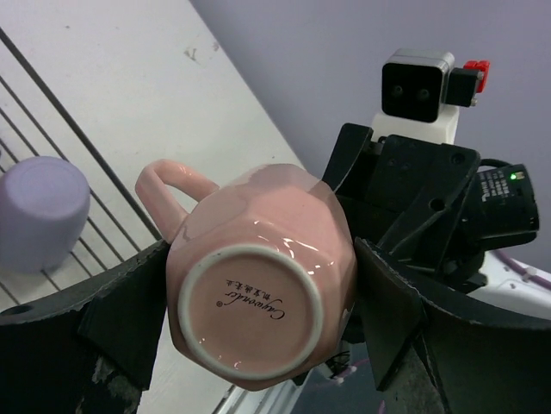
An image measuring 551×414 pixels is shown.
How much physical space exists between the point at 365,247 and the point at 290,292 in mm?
44

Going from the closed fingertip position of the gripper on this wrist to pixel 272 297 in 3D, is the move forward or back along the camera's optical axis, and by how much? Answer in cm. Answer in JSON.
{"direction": "back", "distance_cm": 4.5}

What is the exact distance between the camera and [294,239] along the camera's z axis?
10.2cm

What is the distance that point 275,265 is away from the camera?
0.100 m

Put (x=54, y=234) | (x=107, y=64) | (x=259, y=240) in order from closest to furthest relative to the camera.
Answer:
(x=259, y=240)
(x=54, y=234)
(x=107, y=64)

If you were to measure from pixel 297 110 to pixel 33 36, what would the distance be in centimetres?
46.2

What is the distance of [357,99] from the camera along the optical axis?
653 mm

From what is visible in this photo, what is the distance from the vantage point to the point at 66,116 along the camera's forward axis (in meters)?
0.406

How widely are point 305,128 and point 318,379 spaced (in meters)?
0.490

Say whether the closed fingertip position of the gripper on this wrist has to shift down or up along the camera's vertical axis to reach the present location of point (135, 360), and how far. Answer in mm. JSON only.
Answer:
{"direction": "down", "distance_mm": 26}

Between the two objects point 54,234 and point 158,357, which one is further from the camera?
point 158,357

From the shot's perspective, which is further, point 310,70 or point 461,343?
point 310,70

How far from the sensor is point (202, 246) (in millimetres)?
103

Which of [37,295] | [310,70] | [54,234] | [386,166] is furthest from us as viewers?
[310,70]

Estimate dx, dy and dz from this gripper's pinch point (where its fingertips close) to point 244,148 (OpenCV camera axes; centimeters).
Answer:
(-5.8, -13.4, 45.7)

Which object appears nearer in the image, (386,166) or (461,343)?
(461,343)

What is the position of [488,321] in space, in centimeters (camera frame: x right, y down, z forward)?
(3.8, 2.0, 6.1)

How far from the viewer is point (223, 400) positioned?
15.94 inches

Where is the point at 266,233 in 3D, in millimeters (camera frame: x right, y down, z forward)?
(-4, 7, 101)

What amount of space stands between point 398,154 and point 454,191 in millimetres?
47

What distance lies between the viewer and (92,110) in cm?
43.3

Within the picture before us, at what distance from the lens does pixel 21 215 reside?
230mm

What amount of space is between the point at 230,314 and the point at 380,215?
143 millimetres

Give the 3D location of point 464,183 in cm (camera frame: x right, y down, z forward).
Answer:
(10.7, -1.5, 19.5)

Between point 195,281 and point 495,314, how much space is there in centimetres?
7.8

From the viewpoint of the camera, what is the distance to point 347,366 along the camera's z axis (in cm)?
55.7

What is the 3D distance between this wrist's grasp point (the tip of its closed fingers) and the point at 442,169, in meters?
0.129
